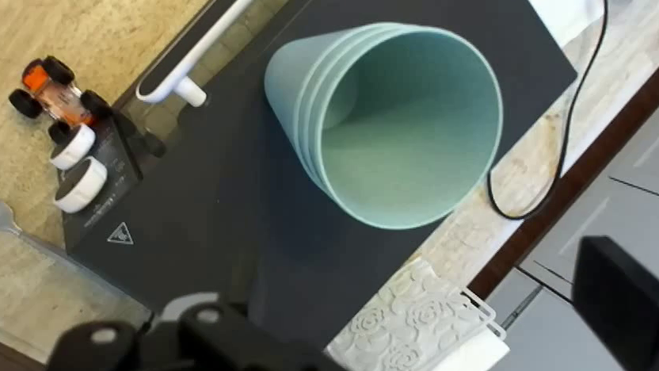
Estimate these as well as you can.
point (242, 166) to the uppermost cup near (414, 136) straight line ... 123 mm.
the toy car near (55, 97) to point (524, 140) straight line ... 530 mm.
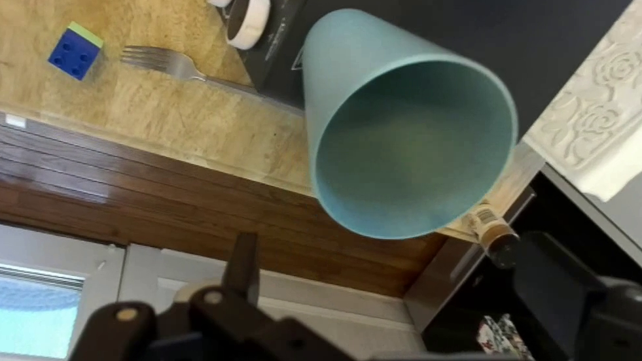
point (14, 166) to the single cup near (361, 50) straight line ... 1640 mm.
point (138, 199) to point (440, 222) straight line ... 1612 mm.
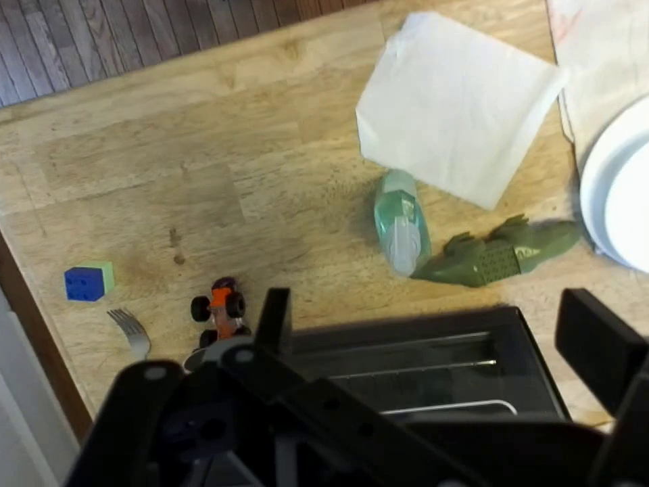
point (285, 194) to the stained towel near (634, 43) straight line ... 344 mm.
the toaster oven near (384, 348) to point (445, 281) straight line ... 92 mm.
